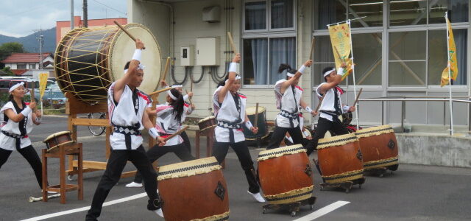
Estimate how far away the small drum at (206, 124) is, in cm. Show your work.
Opposite edges: (198, 126), (215, 120)
Physical size ~ 33.4 cm
Size in pixels = sqrt((215 - 198)**2 + (126 - 120)**2) = 18 px
Focal length ~ 610 px
Distance = focal length * physical size / size in pixels = 610 * 33.4 / 18 = 1131.9 cm
